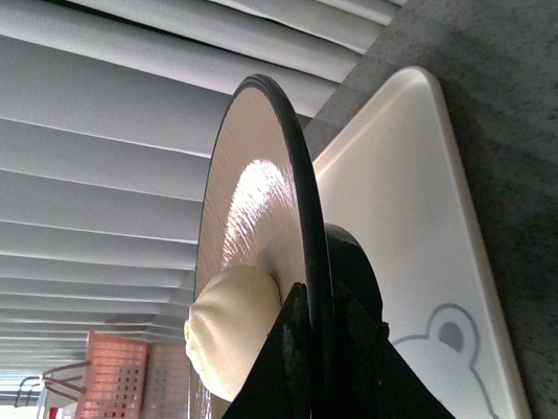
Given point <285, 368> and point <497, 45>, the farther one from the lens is point <497, 45>.
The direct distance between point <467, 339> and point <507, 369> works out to 2.3 cm.
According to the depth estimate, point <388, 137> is 28.1 cm from the camera.
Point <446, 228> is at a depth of 22.0 cm.
